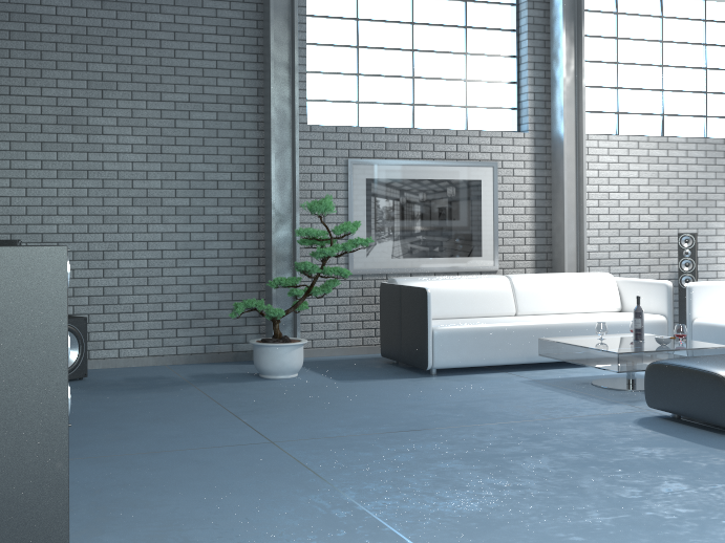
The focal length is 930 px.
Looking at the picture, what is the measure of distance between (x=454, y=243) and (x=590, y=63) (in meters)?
2.42

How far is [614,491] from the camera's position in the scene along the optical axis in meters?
3.96

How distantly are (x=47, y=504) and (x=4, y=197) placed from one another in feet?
16.1

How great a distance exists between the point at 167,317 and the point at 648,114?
5.29 m

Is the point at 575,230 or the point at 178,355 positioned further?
the point at 575,230

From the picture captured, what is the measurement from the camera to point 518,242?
8.81 m

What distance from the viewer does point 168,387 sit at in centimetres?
649

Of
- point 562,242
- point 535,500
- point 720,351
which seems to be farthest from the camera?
point 562,242

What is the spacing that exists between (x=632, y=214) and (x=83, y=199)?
5.26 m

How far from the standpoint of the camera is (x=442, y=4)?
8640 millimetres

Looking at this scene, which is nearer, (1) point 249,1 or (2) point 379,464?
(2) point 379,464

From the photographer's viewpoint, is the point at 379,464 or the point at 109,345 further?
the point at 109,345

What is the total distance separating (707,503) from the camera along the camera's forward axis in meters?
3.79

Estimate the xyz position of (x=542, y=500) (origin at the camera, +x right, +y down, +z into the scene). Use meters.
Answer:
(0.72, 0.91, 3.81)

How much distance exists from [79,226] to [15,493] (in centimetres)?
492

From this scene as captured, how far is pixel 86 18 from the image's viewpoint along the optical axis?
722 centimetres

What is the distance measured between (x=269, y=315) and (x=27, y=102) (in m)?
2.55

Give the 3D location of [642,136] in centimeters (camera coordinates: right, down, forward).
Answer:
(275, -133, 931)

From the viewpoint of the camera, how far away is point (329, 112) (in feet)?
27.1

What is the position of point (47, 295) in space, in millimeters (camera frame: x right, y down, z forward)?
(-908, 69, 2642)

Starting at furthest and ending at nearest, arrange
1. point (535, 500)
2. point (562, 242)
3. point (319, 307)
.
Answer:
point (562, 242) > point (319, 307) > point (535, 500)

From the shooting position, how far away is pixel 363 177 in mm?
8169

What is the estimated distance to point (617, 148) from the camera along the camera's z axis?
9198 mm
